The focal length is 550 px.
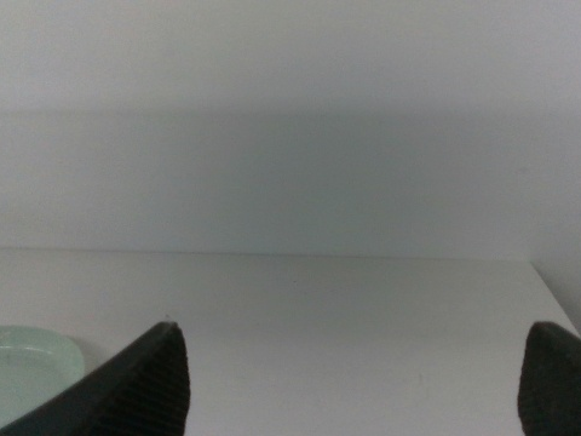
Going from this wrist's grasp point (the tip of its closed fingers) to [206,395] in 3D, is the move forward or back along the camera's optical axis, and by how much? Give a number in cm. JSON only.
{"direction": "forward", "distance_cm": 31.5}

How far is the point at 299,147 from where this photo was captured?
2.080 ft

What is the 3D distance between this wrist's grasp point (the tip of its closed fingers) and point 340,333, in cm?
40.5

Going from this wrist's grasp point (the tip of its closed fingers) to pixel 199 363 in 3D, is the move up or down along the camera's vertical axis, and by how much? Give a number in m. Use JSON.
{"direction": "down", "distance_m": 0.092}

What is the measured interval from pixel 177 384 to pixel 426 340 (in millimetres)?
426

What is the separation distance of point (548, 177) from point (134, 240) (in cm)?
50.4

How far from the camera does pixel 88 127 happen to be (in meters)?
0.650

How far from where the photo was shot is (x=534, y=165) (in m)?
0.614

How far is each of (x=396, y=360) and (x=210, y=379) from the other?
16.0 cm

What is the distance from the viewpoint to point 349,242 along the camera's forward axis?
0.673 m

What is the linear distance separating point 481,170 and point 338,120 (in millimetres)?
175

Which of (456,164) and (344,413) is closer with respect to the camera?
(344,413)

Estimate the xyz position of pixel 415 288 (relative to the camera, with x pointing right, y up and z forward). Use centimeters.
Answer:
(13.7, -7.8, 59.3)

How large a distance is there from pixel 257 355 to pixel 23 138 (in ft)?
1.299

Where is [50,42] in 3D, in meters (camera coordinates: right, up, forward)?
(-0.260, 0.190, 0.618)

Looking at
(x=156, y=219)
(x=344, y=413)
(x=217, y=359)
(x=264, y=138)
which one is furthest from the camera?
(x=156, y=219)

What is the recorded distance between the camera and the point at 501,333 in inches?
20.20

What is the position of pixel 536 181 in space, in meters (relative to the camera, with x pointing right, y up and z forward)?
(0.286, 0.043, 0.620)

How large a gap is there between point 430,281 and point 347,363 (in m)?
0.185

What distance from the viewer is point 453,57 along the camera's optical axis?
1.902 ft

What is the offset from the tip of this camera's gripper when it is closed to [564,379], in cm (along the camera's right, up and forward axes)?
(3.5, 0.2, -2.2)

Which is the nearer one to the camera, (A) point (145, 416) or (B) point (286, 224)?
(A) point (145, 416)

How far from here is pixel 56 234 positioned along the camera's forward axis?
0.706 meters

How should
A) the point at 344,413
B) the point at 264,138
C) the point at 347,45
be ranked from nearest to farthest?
the point at 344,413, the point at 347,45, the point at 264,138

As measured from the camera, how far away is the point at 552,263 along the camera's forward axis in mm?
656

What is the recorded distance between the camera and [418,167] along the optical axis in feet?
2.063

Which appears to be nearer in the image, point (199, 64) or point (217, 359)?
point (217, 359)
